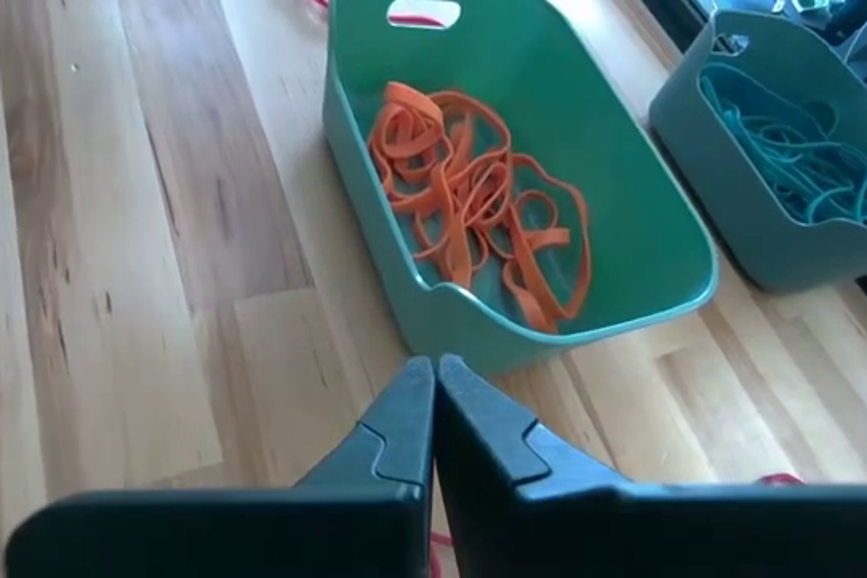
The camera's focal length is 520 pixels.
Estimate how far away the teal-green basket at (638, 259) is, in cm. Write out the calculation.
True size ≈ 11.0 cm
Edges: (356, 215), (627, 111)
Size in the image = sqrt((627 - 356)^2 + (215 - 111)^2) = 290 px
Distance from the camera = focal length * true size / size in the image = 520 * 11.0 / 290 = 19.7 cm
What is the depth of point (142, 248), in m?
0.172
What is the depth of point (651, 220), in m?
0.190
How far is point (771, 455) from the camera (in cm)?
22.0
